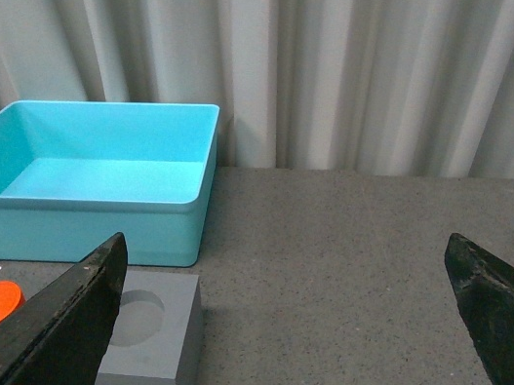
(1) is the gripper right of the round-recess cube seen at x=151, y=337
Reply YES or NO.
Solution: YES.
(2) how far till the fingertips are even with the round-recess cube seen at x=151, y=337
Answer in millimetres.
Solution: Approx. 100 millimetres.
